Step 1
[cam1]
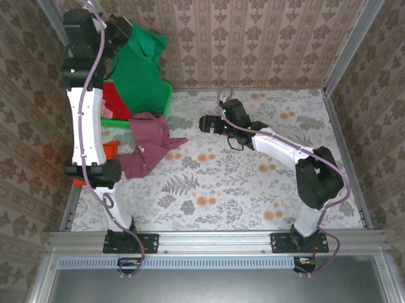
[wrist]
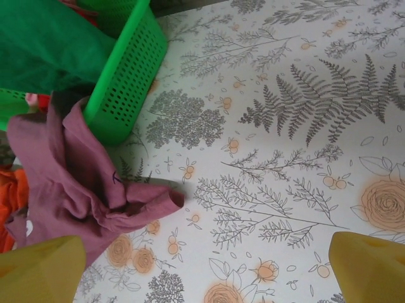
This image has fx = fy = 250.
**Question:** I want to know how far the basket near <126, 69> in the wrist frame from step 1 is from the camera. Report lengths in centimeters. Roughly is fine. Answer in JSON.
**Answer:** {"answer_cm": 32}

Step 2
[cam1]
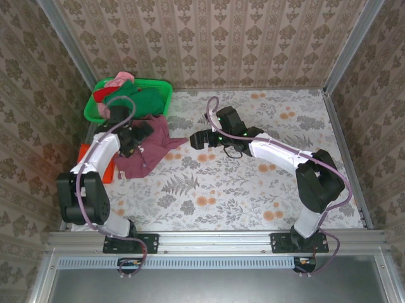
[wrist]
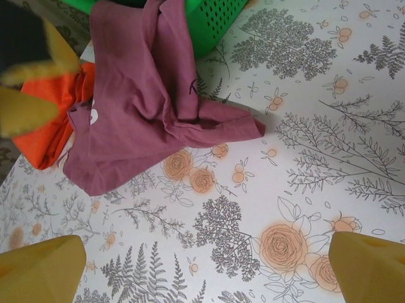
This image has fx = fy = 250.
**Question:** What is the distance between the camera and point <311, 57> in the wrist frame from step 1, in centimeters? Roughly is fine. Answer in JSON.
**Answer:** {"answer_cm": 28}

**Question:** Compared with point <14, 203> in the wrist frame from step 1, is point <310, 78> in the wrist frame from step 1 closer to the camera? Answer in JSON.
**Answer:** {"answer": true}

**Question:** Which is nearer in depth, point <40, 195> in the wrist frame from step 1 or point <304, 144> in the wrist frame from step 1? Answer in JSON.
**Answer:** {"answer": "point <304, 144> in the wrist frame from step 1"}

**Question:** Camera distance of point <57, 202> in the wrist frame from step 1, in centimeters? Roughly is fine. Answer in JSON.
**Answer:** {"answer_cm": 30}

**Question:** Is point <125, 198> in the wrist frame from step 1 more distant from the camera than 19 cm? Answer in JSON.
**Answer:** {"answer": true}

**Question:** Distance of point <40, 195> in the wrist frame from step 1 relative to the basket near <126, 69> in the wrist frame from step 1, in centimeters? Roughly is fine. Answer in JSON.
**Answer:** {"answer_cm": 20}

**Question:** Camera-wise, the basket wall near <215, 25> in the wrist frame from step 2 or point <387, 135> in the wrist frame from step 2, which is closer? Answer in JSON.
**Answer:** {"answer": "point <387, 135> in the wrist frame from step 2"}

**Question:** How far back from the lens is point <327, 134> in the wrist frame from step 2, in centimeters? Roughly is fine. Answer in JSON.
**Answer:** {"answer_cm": 23}

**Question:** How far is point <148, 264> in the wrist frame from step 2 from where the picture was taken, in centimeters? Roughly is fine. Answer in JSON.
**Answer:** {"answer_cm": 28}

